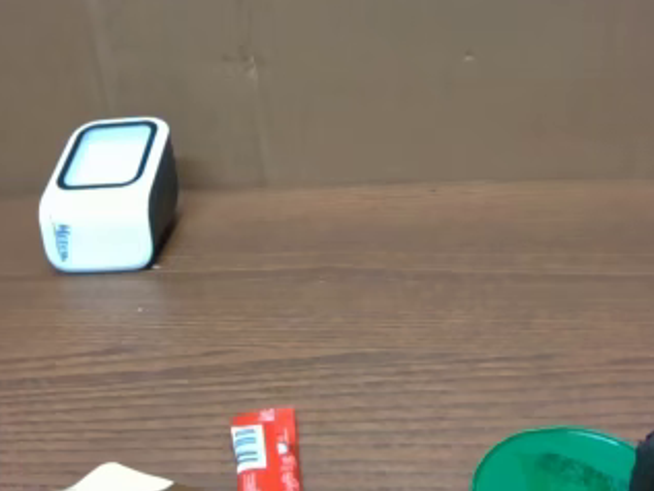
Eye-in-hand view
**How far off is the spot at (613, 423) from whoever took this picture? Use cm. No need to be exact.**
34 cm

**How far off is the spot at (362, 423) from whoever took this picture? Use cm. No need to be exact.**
35 cm

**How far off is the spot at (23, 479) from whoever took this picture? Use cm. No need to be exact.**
34 cm

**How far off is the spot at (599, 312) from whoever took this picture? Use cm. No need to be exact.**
42 cm

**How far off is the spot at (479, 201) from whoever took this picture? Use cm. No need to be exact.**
58 cm

